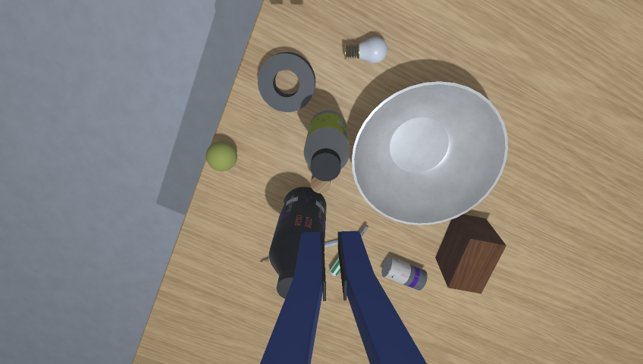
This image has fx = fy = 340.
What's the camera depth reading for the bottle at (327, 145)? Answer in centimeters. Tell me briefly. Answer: The bottle at (327, 145) sits 34.6 centimeters from the camera.
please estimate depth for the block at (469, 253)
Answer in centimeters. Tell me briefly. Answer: The range from the camera to the block at (469, 253) is 45.1 centimeters.
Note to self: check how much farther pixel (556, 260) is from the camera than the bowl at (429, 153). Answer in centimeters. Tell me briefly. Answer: Relative to the bowl at (429, 153), pixel (556, 260) is further back by 7.0 centimeters.
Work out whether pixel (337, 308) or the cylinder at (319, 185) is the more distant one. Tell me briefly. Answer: Of the two, pixel (337, 308) and the cylinder at (319, 185), the farther is pixel (337, 308).
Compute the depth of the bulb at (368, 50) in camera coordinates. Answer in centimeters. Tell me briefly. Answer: Looking through the camera, the bulb at (368, 50) is about 38.8 centimeters away.
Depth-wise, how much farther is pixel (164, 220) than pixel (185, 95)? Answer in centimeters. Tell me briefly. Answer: The distance from the camera to pixel (164, 220) exceeds that to pixel (185, 95) by 25.0 centimeters.
